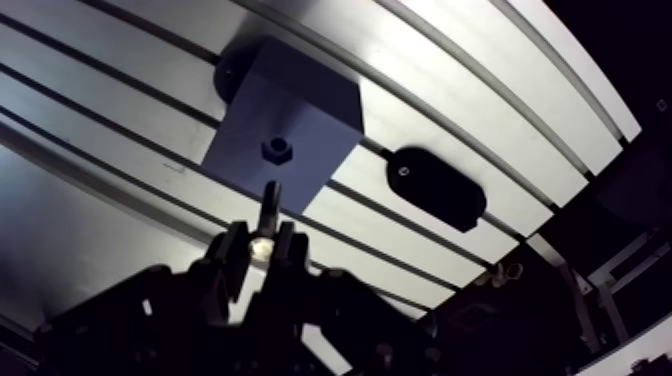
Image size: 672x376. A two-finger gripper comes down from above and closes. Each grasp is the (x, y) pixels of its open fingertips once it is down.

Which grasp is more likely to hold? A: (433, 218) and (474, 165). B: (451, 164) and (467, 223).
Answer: A

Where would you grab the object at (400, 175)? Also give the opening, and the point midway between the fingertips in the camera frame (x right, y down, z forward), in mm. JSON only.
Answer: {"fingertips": [[421, 221], [489, 166]], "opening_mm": 81, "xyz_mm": [106, -3, 320]}

